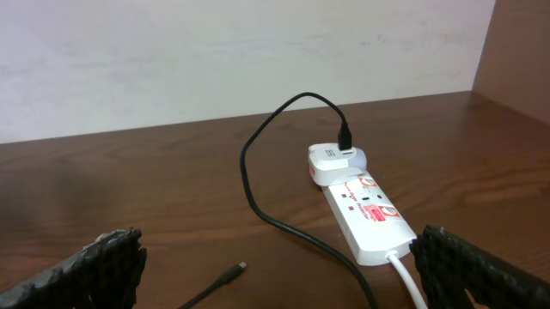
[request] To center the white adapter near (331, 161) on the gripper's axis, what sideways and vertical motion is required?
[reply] 7.1 centimetres to the right, 8.1 centimetres down
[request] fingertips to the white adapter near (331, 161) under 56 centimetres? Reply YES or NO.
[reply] YES
